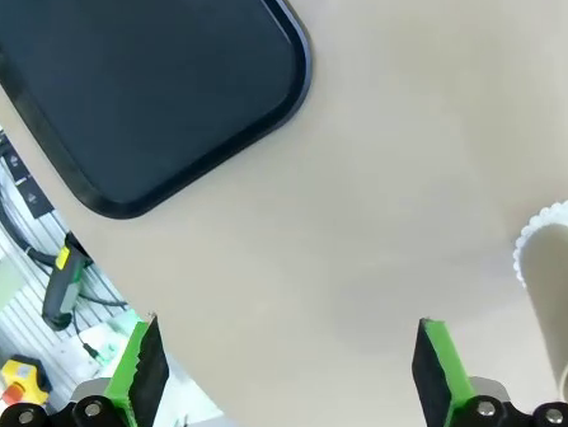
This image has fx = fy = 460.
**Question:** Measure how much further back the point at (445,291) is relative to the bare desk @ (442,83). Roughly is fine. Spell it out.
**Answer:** Three inches.

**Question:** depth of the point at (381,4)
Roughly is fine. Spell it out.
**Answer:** Twelve inches.

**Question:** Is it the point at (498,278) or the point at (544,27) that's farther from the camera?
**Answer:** The point at (498,278).

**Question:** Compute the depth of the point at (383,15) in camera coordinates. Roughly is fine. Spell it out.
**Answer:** Twelve inches.

